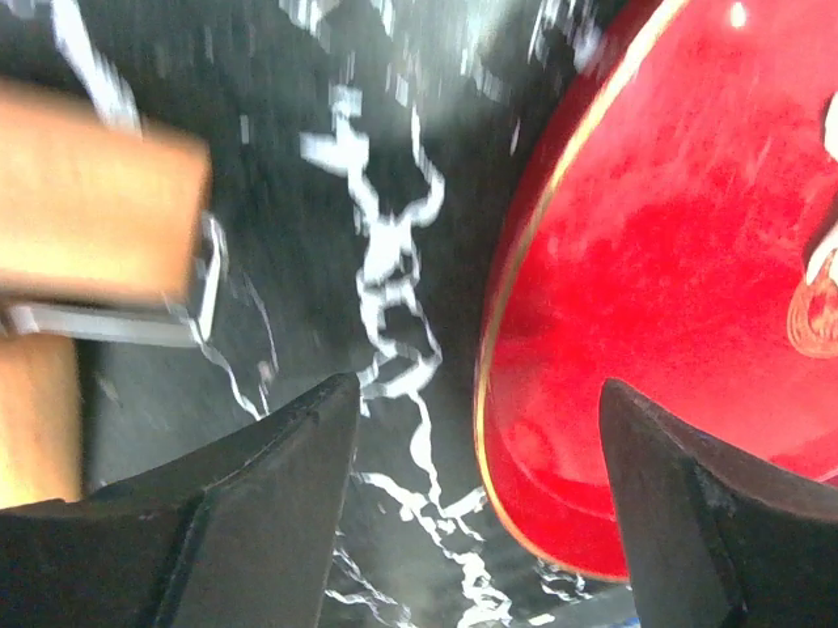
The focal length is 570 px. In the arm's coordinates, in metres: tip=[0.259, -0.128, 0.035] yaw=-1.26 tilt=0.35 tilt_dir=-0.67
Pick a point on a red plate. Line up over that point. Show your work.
Red plate: pixel (681, 196)
Where the gripper would land: (458, 341)
Gap right in the image ≈ 0.060 m
Gap up in the image ≈ 0.040 m
Image right, in the arm's axes = (cos(yaw), sin(yaw)) = (cos(-1.26), sin(-1.26)) = (0.306, -0.952)
Image up, in the arm's axes = (-sin(yaw), cos(yaw)) = (0.952, 0.306)
Move = gap right × image right + gap up × image up = 0.060 × (0.306, -0.952) + 0.040 × (0.952, 0.306) = (0.056, -0.045) m
New position = tip + move = (0.259, -0.128) + (0.056, -0.045) = (0.315, -0.173) m
Length of the move = √(0.056² + (-0.045)²) = 0.072 m
Lined up before the move (within 0.02 m)? 0.072 ≥ 0.02, so no
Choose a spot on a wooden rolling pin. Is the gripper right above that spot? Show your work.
Wooden rolling pin: pixel (72, 199)
Where the gripper would land: (458, 341)
Gap right in the image ≈ -0.067 m
Gap up in the image ≈ 0.068 m
Image right, in the arm's axes = (cos(yaw), sin(yaw)) = (cos(-1.26), sin(-1.26)) = (0.306, -0.952)
Image up, in the arm's axes = (-sin(yaw), cos(yaw)) = (0.952, 0.306)
Move = gap right × image right + gap up × image up = -0.067 × (0.306, -0.952) + 0.068 × (0.952, 0.306) = (0.044, 0.085) m
New position = tip + move = (0.259, -0.128) + (0.044, 0.085) = (0.303, -0.043) m
Length of the move = √(0.044² + 0.085²) = 0.096 m
Lined up (within 0.02 m)? 0.096 ≥ 0.02, so no
